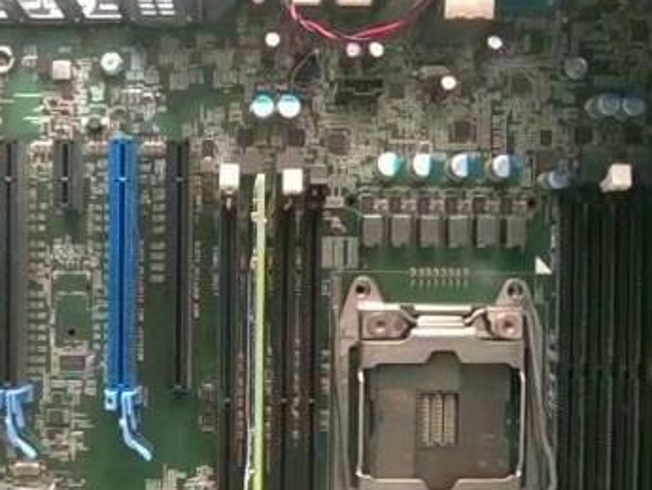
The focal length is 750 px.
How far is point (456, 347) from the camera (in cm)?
26.6
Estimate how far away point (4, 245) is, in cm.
27.2
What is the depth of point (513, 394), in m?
0.271
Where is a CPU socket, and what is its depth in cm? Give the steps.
Pixel: (439, 417)
Endpoints: (333, 415), (542, 418)
Size in the image = √((542 − 333)² + (418 − 415)²) = 209 px
True size ≈ 7.6 cm
Distance from the camera = focal length × true size ÷ size in the image = 750 × 7.6 ÷ 209 = 27.3 cm
